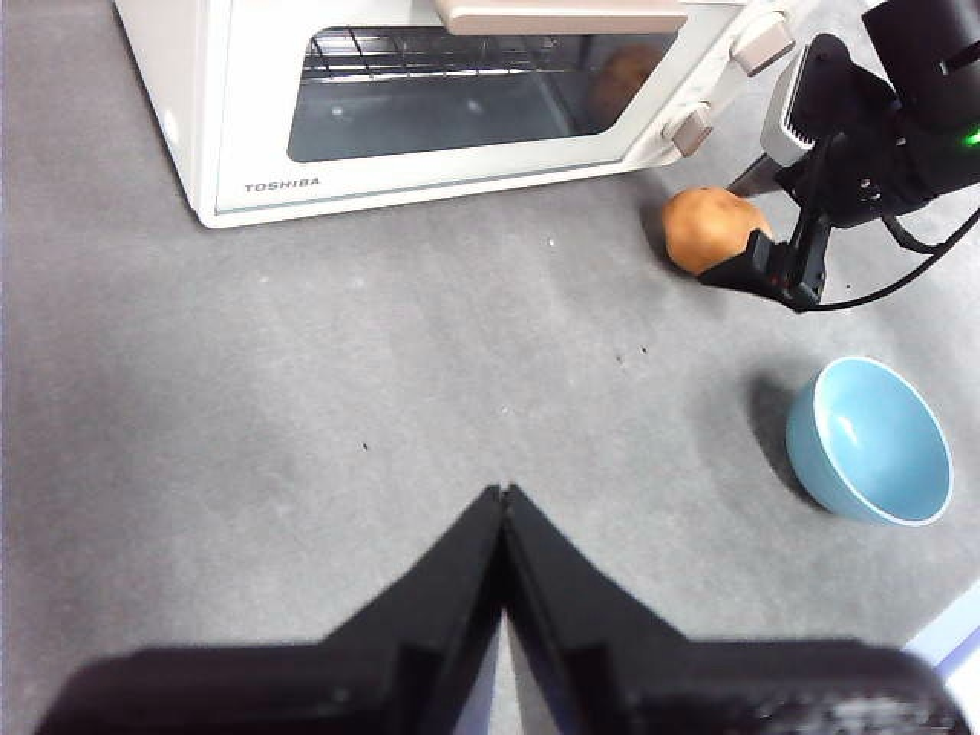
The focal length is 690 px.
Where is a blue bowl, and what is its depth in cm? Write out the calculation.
Pixel: (868, 441)
Opposite edges: (786, 441), (945, 441)
Size in pixels = 945 - 786 = 159 px
Physical size ≈ 11.6 cm
Depth = focal length * physical size / size in pixels = 690 * 11.6 / 159 = 50.3 cm
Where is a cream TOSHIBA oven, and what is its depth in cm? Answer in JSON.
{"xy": [431, 107], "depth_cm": 46.8}
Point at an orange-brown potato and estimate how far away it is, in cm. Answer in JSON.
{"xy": [708, 228], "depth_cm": 50.1}
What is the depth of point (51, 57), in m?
0.409
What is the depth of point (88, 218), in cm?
37.8
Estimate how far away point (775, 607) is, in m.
0.445
